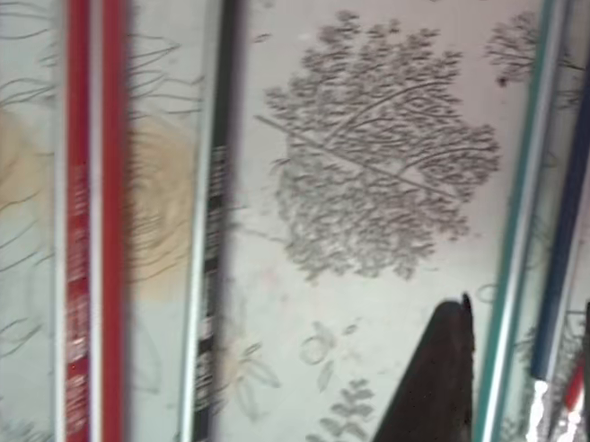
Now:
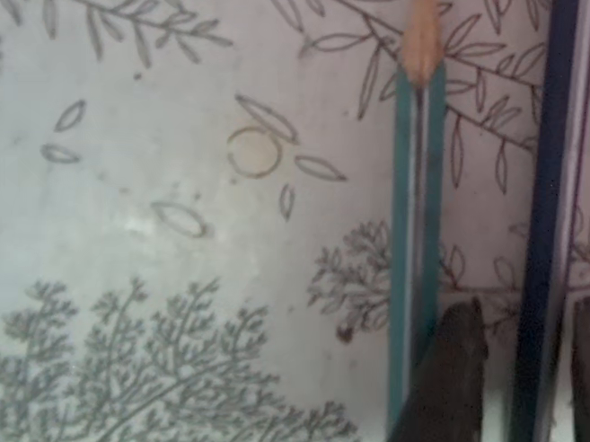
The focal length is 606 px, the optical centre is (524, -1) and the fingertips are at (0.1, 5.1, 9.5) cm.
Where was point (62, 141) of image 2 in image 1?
out of view
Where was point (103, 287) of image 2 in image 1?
[376, 21]
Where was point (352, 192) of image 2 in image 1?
out of view
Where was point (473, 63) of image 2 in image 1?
out of view
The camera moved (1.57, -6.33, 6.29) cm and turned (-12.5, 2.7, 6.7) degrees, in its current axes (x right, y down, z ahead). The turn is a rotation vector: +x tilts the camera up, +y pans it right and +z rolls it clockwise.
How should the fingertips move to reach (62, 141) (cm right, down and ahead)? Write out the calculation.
In image 1: out of view, so can't triangulate
Estimated depth: about 8.5 cm
Right of the camera = (x - centre x) * depth / focal length = (62 - 524) * 8.5 / 606 = -6.5 cm
Down from the camera = (y - centre y) * depth / focal length = (141 - (-1)) * 8.5 / 606 = 2.0 cm
Offset = (right, down, depth) - fingertips = (-6.5, 2.0, 8.5) - (0.1, 5.1, 9.5) = (-6.6, -3.1, -1.0) cm
Between the fingers? no
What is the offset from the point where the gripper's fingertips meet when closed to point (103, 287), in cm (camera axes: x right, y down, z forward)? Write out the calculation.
In image 1: (376, 21)
Lens distortion: small
Without the rotation = (376, 21) rotated by (12.5, -2.7, -6.7) degrees = (339, -93)
Shift in y = -93 - 287 = -380 px
Pixels from centre = -93 - (-1) = -92 px
Depth = (focal length * move down - pixels from centre * move ahead) / shift = (606 * (-6.33) - (-92) * 6.29) / (-380) = (-3835.98 - (-578.68)) / (-380) = -3257.3 / (-380) = 8.6 cm
Right of the camera: about -6.0 cm
Down from the camera: about 3.8 cm
Offset = (right, down, depth) - fingertips = (-6.0, 3.8, 8.6) - (0.1, 5.1, 9.5) = (-6.1, -1.3, -0.9) cm
Between the fingers? no
